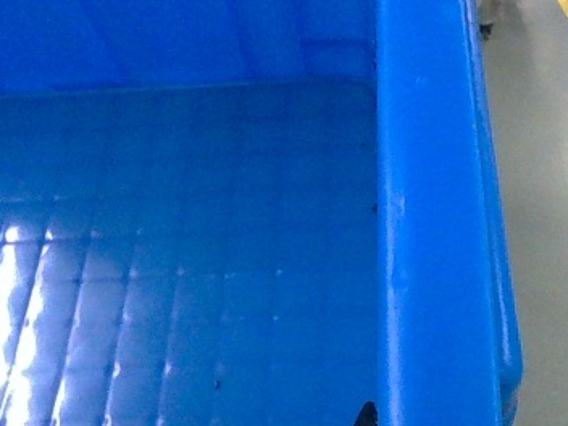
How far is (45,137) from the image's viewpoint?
0.340 m

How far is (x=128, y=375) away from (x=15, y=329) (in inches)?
2.28

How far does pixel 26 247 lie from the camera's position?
1.009 ft

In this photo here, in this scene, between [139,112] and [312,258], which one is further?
[139,112]

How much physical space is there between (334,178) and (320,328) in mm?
73

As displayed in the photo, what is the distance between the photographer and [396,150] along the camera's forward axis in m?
0.099

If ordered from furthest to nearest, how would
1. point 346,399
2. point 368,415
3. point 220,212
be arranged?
1. point 220,212
2. point 346,399
3. point 368,415

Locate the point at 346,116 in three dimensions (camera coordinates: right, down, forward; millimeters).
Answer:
(30, -46, 314)

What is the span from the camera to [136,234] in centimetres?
30.1

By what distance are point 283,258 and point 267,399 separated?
62 millimetres

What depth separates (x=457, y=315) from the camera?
3.31 inches

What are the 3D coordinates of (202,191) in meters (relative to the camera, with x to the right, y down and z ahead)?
(-0.037, -0.009, 0.307)

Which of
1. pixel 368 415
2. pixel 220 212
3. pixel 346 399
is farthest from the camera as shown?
pixel 220 212

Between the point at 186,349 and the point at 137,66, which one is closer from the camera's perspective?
the point at 186,349

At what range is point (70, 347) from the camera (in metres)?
0.277

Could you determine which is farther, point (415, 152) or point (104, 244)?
point (104, 244)

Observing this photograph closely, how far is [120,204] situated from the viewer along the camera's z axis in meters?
0.311

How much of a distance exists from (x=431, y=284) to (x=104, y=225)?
0.242 m

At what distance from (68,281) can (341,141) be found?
0.138 metres

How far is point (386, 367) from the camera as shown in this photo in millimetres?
82

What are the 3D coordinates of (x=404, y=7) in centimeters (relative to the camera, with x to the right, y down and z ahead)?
(2.1, -3.6, 11.5)

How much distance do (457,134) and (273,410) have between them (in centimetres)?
17.2

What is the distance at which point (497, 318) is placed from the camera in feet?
0.285
